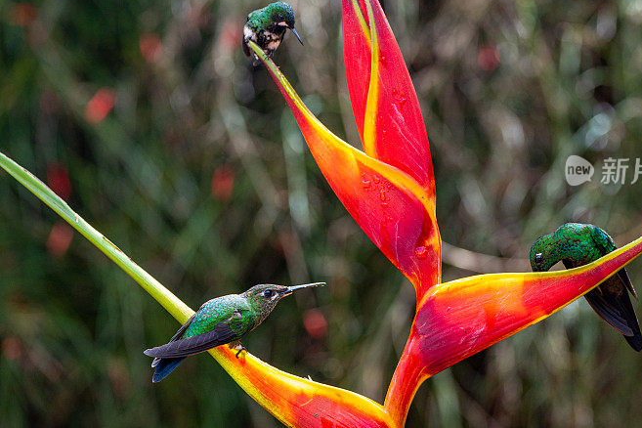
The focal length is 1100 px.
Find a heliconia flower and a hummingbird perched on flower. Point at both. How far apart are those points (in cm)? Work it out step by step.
Heliconia flower: pixel (384, 137), depth ~ 61.8 cm
Hummingbird perched on flower: pixel (220, 325), depth ~ 57.3 cm
Gap in the image plane ~ 13.1 cm
Depth gap = 61.8 - 57.3 = 4.5 cm
Straight-line distance = sqrt(gap in the image plane**2 + depth gap**2) = sqrt(13.1**2 + 4.5**2) = 13.9 cm
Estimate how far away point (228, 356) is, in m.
0.601
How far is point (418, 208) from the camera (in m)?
0.611
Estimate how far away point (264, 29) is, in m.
0.616
